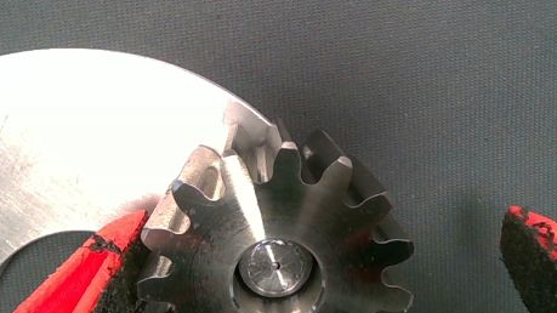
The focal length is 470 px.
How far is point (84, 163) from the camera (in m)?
0.108
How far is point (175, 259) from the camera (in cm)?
7.9
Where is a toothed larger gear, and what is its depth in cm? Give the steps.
Position in the image: (276, 273)
Edge pixels: (139, 284), (409, 254)
Size in the image = sqrt((409 - 139)**2 + (284 - 254)**2) = 272 px
Real size ~ 4.7 cm
Depth = focal length * real size / size in the image = 470 * 4.7 / 272 = 8.1 cm
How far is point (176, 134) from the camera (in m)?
0.109
